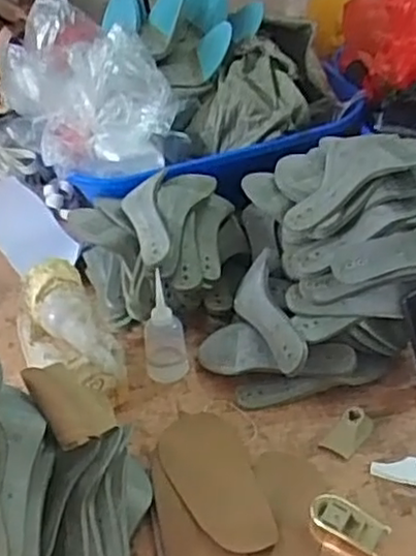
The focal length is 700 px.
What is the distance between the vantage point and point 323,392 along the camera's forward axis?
100.5cm

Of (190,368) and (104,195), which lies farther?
(104,195)

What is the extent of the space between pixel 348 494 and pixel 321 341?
219 mm

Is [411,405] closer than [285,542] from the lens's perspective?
No

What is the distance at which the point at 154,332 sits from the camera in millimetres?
1019

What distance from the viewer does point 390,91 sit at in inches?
53.20

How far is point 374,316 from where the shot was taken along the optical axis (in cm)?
99.9

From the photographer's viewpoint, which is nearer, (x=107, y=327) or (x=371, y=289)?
(x=371, y=289)

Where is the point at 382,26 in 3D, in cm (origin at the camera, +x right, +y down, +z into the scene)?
(35.7, -50.6, 150.0)

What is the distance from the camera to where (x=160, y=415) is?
1000mm

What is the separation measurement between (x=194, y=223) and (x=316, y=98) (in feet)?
1.304

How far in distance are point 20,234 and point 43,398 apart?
68.6 centimetres

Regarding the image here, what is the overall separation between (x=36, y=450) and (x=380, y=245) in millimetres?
546

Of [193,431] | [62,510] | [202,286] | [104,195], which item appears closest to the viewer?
[62,510]

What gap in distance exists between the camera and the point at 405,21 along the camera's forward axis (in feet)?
4.029

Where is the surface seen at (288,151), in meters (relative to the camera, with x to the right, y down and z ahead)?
(0.137, -0.210, 1.226)

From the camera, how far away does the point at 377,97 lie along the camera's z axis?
1.372 meters

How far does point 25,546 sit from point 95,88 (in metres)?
0.813

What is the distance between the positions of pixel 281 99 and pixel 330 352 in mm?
509

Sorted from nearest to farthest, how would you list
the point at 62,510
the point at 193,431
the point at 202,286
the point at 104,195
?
1. the point at 62,510
2. the point at 193,431
3. the point at 202,286
4. the point at 104,195

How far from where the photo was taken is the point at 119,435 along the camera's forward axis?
2.760 feet

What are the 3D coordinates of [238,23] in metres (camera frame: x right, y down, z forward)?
(0.057, -0.459, 1.351)

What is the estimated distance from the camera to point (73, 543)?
0.752 meters
